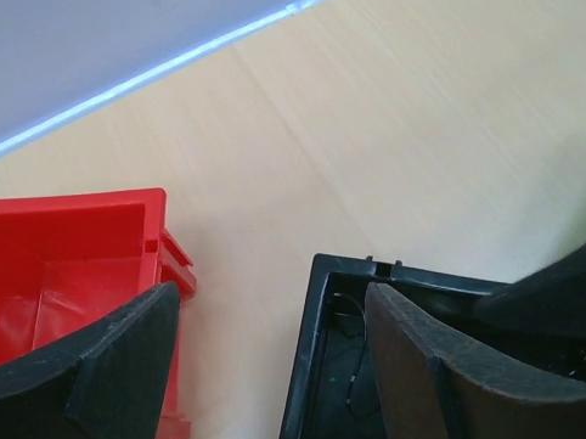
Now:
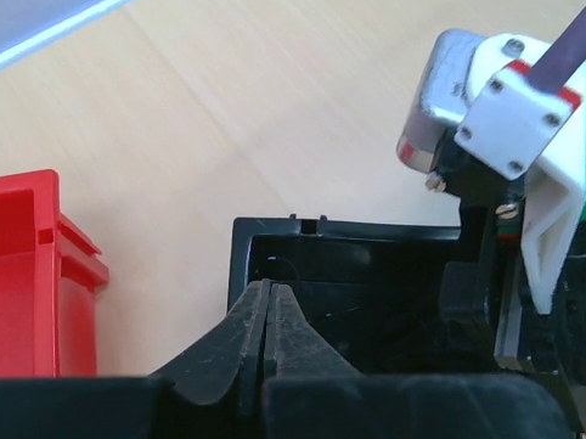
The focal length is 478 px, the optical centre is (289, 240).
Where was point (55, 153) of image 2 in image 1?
[162, 174]
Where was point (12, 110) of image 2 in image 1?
[129, 131]
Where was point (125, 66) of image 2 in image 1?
[229, 98]
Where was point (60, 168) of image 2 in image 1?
[167, 187]
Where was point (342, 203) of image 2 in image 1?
[419, 240]
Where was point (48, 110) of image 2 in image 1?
[158, 133]
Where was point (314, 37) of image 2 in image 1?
[405, 79]
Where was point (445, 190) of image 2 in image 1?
moved
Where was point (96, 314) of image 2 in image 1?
[182, 320]
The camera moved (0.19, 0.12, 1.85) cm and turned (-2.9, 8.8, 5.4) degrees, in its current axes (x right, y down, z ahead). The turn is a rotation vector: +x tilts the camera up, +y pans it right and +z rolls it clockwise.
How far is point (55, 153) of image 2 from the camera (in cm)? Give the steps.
Same point in image 1: (162, 174)
Lens distortion: small
Without the rotation = (162, 174) rotated by (2.9, -8.8, -5.4) degrees = (71, 161)
Shift in x = 71 - 55 = 16 px
Pixels from centre = 71 - 289 = -218 px
Depth = (focal length * move right - pixels from centre * move ahead) / shift = (478 * 0.19 - (-218) * 1.85) / 16 = (90.82 - (-403.3)) / 16 = 494.12 / 16 = 30.9 cm
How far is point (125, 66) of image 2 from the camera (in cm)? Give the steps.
Same point in image 1: (229, 98)
Lens distortion: small
Without the rotation = (229, 98) rotated by (2.9, -8.8, -5.4) degrees = (136, 76)
Shift in x = 136 - 125 = 11 px
Pixels from centre = 136 - 289 = -153 px
Depth = (focal length * move right - pixels from centre * move ahead) / shift = (478 * 0.19 - (-153) * 1.85) / 11 = (90.82 - (-283.05)) / 11 = 373.87 / 11 = 34.0 cm
